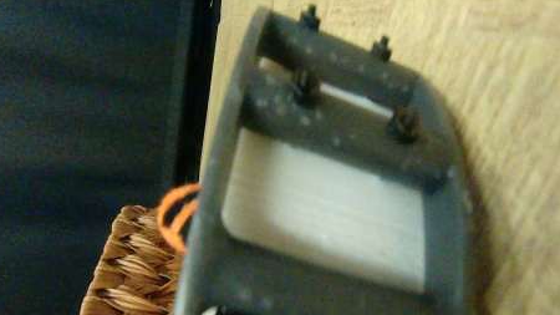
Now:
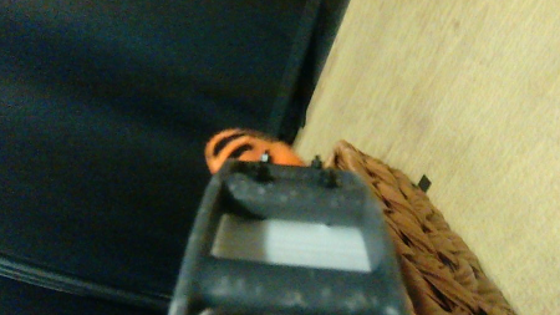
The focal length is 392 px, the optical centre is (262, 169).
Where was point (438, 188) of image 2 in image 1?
hidden
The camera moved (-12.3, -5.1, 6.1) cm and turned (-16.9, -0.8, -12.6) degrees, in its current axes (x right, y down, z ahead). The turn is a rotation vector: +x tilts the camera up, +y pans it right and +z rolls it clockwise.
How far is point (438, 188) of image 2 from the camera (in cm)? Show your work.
In image 1: hidden, so can't triangulate
Depth ≈ 21.5 cm
